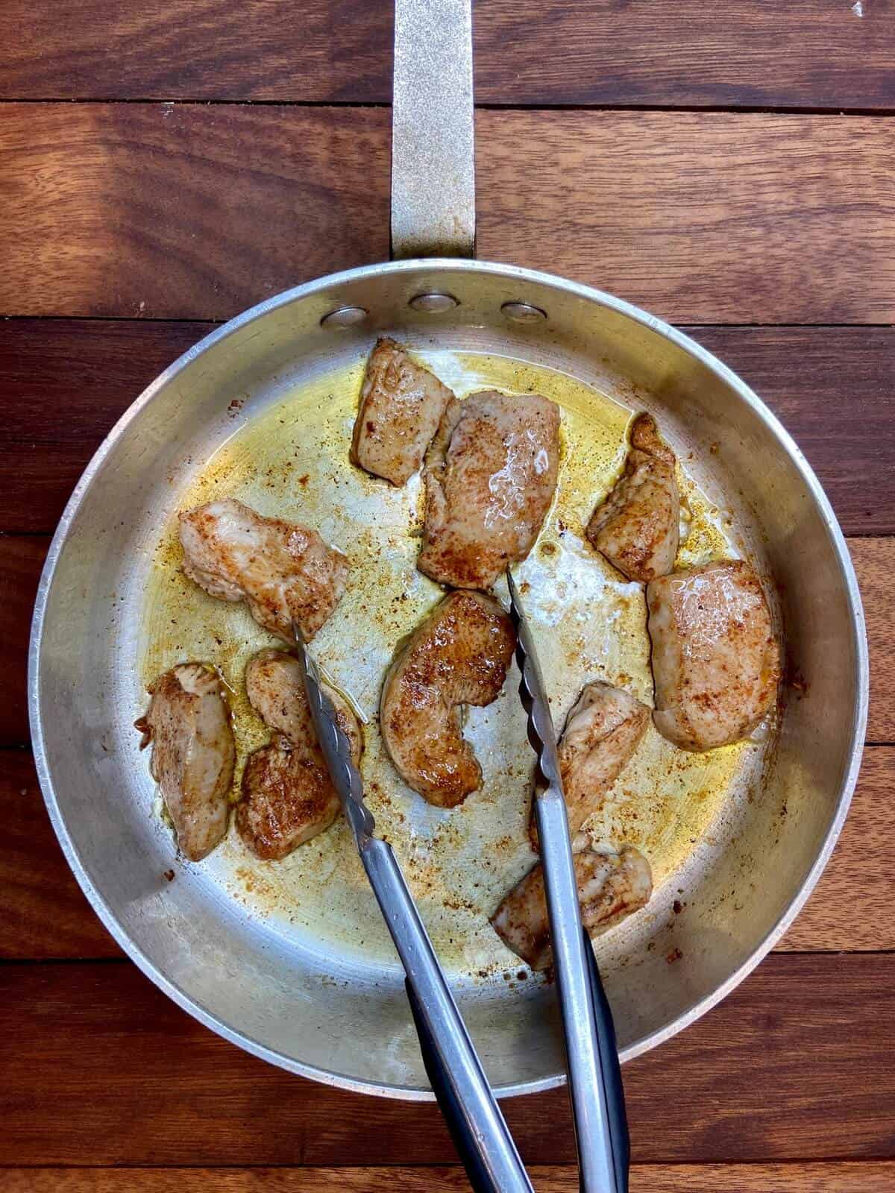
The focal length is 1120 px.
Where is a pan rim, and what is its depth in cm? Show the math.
Pixel: (433, 270)
Edge pixels: (51, 819), (827, 508)
Span in pixels = √((827 - 51)² + (819 - 508)²) = 836 px
True span ≈ 28.6 cm
Depth = focal length × true span / span in pixels = 1120 × 28.6 / 836 = 38.3 cm
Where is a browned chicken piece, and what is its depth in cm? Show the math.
Pixel: (441, 690)
Edge pixels: (418, 790), (473, 594)
Span in pixels = √((473 - 418)² + (790 - 594)²) = 204 px
True span ≈ 7.6 cm
Depth = focal length × true span / span in pixels = 1120 × 7.6 / 204 = 41.7 cm
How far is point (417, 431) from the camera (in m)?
0.427
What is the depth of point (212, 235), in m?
0.434
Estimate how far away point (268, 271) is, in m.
0.435
